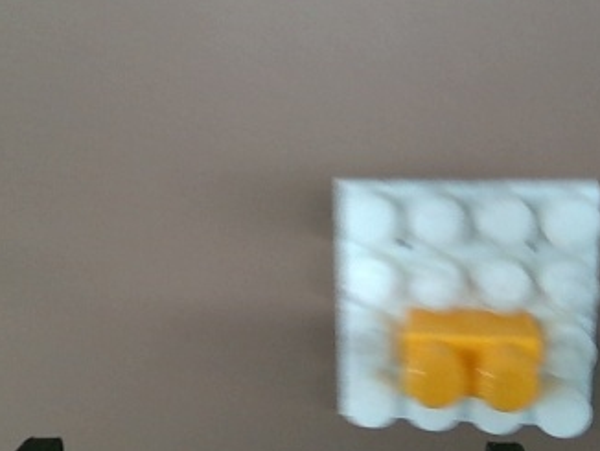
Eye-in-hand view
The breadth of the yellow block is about 0.040 metres.
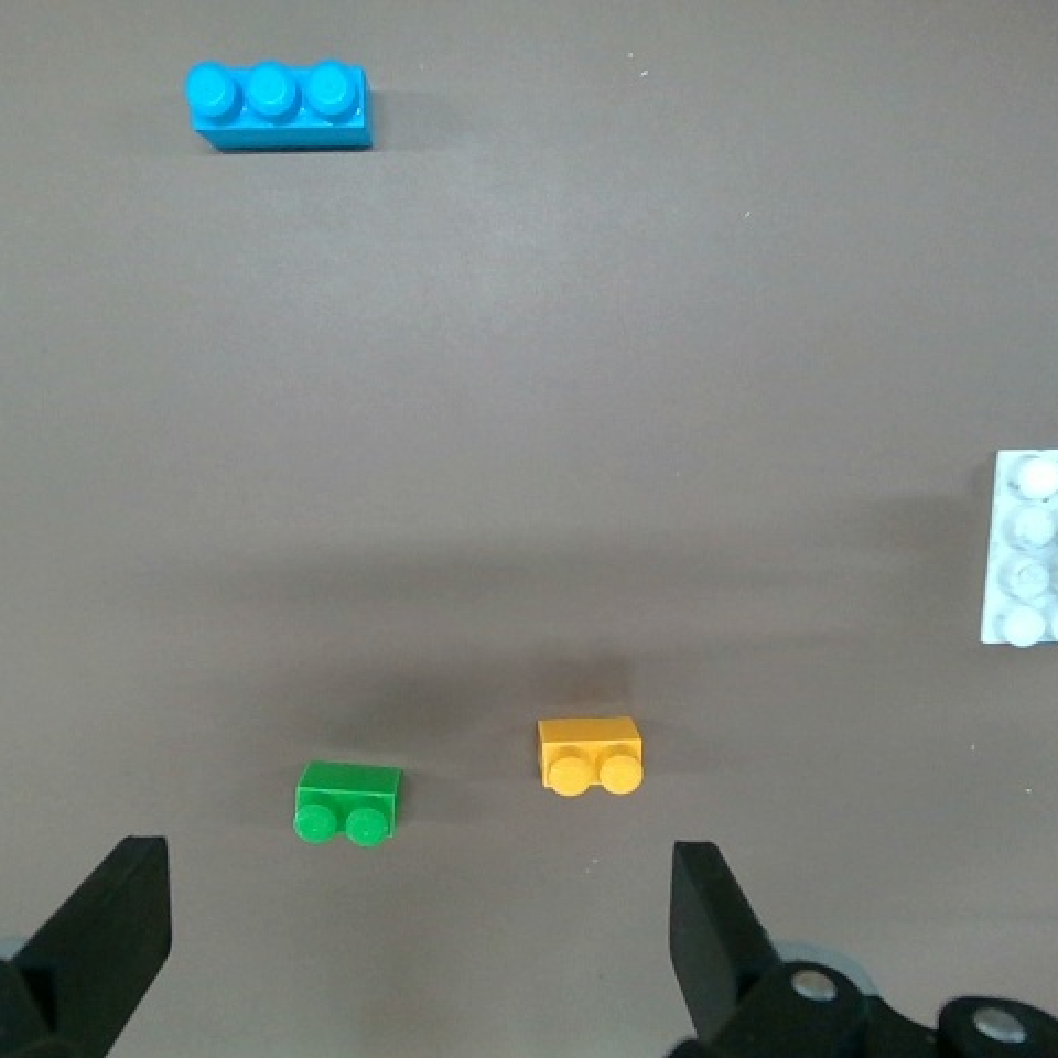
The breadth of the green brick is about 0.063 metres.
